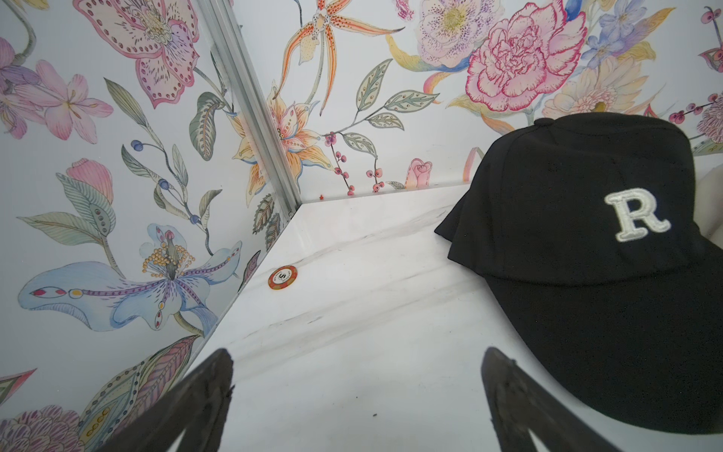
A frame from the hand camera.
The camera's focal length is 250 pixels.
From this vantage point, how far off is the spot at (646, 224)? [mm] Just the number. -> 169
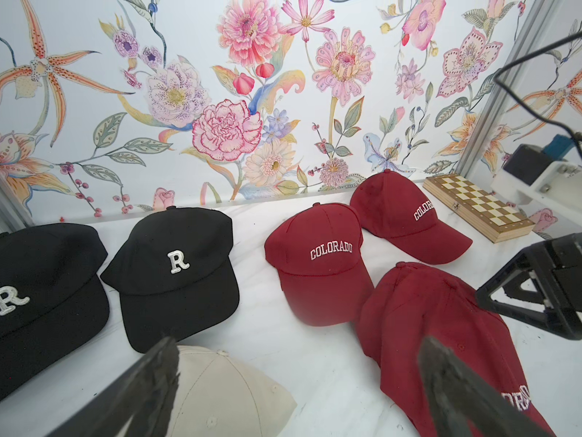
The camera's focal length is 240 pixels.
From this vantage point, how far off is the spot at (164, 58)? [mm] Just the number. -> 457
